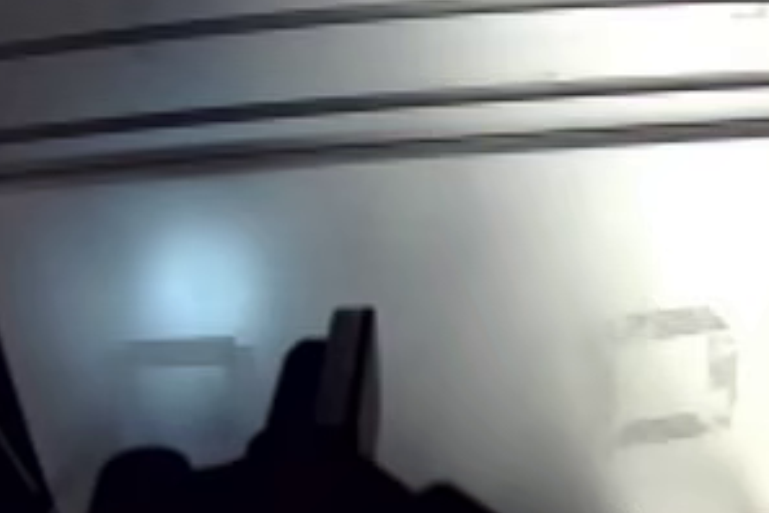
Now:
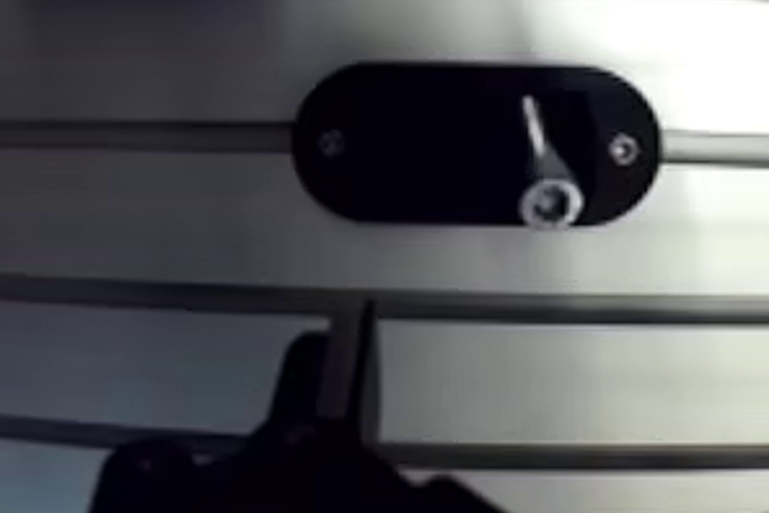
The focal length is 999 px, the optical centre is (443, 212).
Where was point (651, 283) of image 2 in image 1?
out of view
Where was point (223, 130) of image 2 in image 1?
out of view
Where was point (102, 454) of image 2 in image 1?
[246, 37]
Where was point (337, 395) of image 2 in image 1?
on the gripper
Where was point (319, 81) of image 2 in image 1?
out of view
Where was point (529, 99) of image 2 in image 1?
out of view
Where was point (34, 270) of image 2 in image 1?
out of view
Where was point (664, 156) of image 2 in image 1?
out of view
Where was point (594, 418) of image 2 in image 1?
out of view
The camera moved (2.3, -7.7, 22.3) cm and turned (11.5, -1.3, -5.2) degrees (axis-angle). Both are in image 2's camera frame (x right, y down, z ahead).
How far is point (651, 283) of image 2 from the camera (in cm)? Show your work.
In image 1: out of view, so can't triangulate
Estimated depth ≈ 29.5 cm
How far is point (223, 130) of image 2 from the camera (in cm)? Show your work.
In image 1: out of view, so can't triangulate
Estimated depth ≈ 29.2 cm
